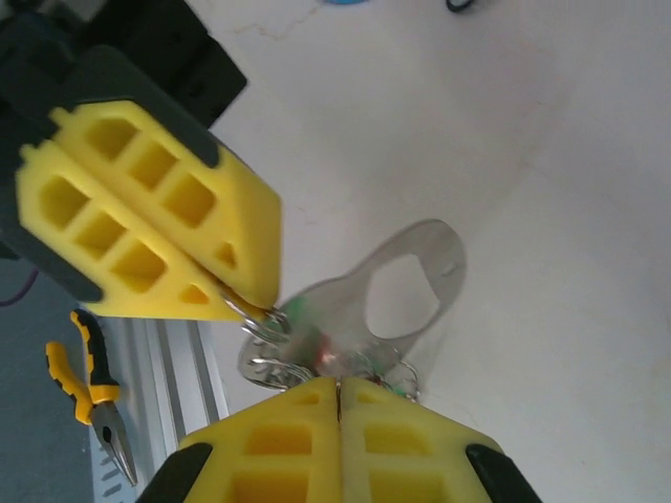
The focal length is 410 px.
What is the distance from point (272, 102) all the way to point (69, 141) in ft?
0.970

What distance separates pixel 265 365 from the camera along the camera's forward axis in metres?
0.118

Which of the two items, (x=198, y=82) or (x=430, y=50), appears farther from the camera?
(x=430, y=50)

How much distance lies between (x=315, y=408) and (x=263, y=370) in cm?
4.7

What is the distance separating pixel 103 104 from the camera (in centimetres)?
9.4

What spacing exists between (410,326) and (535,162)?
127mm

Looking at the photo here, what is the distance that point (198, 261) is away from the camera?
0.096 metres

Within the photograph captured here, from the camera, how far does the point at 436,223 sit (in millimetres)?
266

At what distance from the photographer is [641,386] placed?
0.196 meters

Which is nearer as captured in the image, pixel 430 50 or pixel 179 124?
pixel 179 124

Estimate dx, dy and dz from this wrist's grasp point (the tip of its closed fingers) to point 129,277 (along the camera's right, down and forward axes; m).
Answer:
(-0.050, -0.027, 0.005)

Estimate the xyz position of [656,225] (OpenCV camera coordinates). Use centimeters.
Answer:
(17.1, -1.4, 21.6)

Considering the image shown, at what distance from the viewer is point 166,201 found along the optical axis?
9.6 centimetres

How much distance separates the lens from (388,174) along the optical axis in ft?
0.964

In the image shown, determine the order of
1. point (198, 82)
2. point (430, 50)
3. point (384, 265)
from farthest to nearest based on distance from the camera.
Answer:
1. point (430, 50)
2. point (384, 265)
3. point (198, 82)

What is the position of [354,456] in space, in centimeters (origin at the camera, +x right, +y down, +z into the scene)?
(0.3, 3.0, 6.1)

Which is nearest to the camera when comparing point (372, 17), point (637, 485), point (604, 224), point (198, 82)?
point (198, 82)

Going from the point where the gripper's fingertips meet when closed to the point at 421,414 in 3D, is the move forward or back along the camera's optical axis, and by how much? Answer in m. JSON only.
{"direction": "back", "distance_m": 0.021}

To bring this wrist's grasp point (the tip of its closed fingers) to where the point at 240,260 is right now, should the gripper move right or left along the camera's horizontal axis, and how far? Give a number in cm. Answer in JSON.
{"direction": "left", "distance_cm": 2.3}

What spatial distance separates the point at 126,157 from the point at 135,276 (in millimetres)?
28

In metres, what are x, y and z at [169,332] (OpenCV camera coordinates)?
(-0.131, 0.065, 0.327)

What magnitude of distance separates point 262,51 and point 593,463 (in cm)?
40.9

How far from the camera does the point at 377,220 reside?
0.285m

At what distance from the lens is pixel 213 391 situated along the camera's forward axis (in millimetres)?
292

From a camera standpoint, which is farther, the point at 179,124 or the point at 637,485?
the point at 637,485

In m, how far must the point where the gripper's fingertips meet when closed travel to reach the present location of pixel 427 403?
0.156

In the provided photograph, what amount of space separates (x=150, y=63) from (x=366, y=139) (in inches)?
8.05
